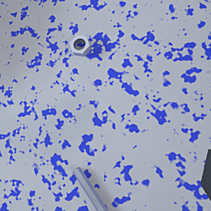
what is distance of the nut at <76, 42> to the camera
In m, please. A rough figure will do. 0.21 m
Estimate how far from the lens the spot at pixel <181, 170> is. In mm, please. 185 mm
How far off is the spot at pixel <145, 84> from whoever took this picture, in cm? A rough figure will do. 20 cm
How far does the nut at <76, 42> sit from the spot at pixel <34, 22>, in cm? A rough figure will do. 4 cm
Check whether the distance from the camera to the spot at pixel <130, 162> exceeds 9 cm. yes
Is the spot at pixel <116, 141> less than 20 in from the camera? yes
